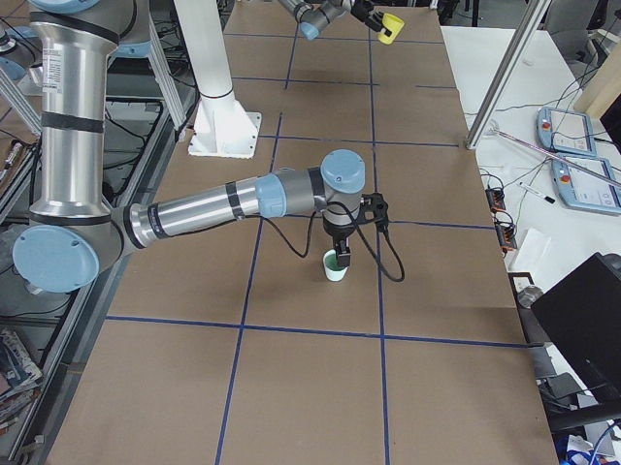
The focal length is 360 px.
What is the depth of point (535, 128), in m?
1.65
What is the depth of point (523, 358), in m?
0.97
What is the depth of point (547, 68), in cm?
197.7
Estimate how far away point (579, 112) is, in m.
1.72
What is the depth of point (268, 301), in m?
1.07
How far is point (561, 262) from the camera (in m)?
1.26
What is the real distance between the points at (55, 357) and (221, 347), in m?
1.22
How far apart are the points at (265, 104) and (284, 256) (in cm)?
80.0
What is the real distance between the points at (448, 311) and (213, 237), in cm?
77.0
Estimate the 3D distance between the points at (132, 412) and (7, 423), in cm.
107.6
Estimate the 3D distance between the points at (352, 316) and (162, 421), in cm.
55.9
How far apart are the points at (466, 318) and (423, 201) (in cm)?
43.7
